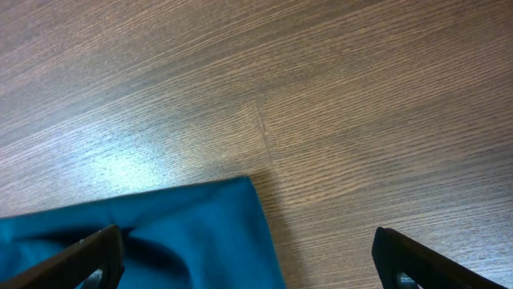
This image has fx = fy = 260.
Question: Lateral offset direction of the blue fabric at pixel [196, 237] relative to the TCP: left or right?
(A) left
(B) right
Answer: (A)

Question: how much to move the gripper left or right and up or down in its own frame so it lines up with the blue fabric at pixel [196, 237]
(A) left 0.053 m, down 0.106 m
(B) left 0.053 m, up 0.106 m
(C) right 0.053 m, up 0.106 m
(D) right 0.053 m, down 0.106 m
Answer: (A)

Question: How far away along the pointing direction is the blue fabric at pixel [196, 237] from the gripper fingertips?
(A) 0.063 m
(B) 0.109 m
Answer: (B)

